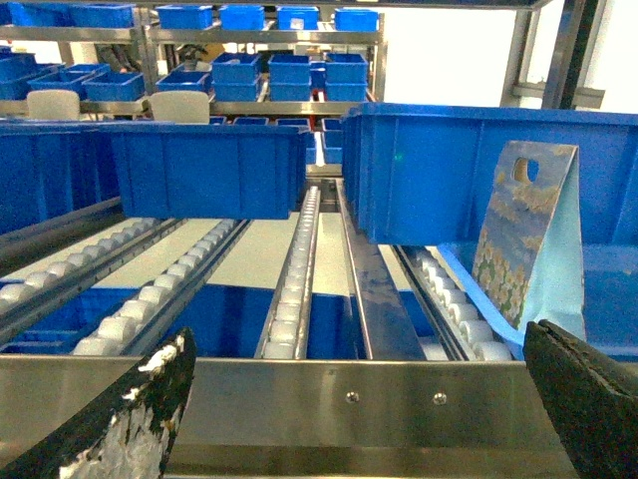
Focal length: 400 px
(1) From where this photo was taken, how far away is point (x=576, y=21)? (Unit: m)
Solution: approx. 0.833 metres
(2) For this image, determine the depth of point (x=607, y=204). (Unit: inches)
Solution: approx. 19.5 inches
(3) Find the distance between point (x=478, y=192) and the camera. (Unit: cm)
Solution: approx. 48.6 centimetres
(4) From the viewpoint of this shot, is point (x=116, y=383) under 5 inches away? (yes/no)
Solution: yes
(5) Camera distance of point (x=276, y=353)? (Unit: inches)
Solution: approx. 12.8 inches
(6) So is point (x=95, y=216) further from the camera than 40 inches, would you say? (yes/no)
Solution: no
